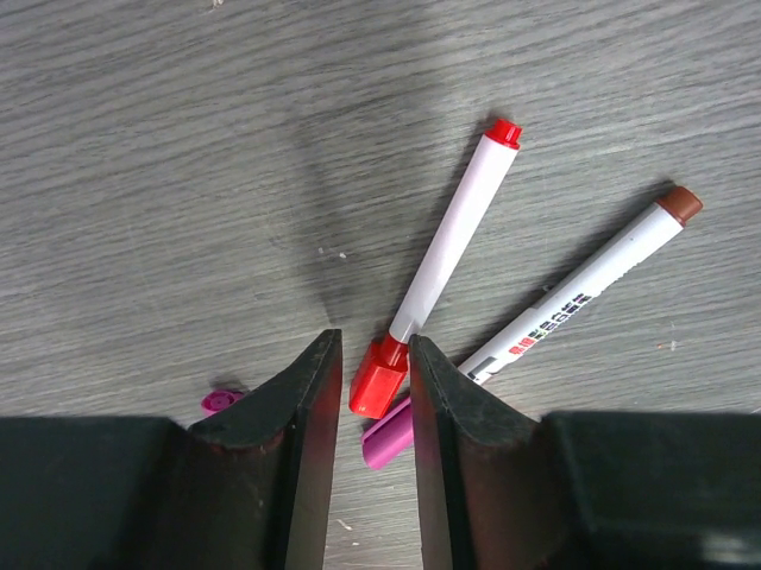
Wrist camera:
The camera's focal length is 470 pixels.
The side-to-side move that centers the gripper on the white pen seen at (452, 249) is 0.9 inches right.
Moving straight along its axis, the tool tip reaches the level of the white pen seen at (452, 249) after 0.4 inches.
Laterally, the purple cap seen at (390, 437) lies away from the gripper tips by 0.2 inches right.
